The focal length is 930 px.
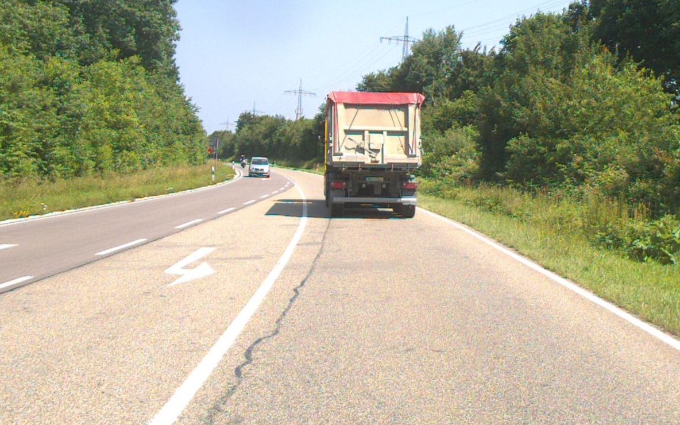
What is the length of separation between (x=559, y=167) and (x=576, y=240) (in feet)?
57.8

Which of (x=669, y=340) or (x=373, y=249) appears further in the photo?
(x=373, y=249)

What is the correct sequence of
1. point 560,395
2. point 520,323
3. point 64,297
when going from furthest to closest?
point 64,297 > point 520,323 > point 560,395

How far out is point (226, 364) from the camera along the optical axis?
23.9 ft

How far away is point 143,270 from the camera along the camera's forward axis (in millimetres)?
13139

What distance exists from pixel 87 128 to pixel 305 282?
37.8 meters

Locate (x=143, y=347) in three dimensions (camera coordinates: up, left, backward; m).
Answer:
(-1.04, 1.59, -7.80)

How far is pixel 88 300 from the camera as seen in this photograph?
10318 millimetres

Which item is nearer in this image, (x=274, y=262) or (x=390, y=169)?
(x=274, y=262)

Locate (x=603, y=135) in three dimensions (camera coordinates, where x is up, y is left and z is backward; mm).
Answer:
(2569, -9296, -31983)

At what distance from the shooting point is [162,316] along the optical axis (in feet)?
31.0

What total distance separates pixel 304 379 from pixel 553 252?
966 centimetres

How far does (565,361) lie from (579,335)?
49.9 inches

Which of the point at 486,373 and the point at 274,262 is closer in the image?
the point at 486,373

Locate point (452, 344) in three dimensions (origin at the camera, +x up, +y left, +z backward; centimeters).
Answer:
(-108, -97, -796)

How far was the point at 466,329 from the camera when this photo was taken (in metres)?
8.59

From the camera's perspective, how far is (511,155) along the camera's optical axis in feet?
134

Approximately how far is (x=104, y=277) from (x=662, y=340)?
7.26m

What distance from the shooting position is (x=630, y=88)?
33.6 meters

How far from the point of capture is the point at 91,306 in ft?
32.7

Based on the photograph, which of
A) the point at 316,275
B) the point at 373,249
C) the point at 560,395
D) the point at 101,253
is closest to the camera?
the point at 560,395

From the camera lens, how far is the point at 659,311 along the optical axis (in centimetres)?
942

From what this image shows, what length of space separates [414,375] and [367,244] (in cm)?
1100
